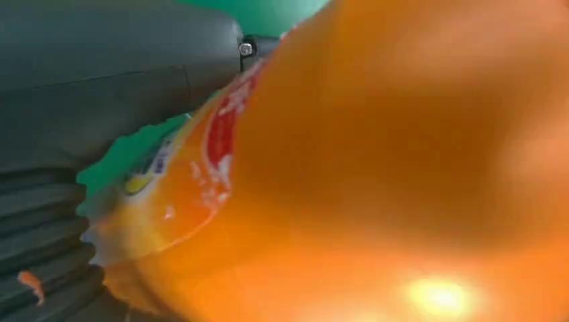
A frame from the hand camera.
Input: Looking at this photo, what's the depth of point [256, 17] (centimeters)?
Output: 35.8cm
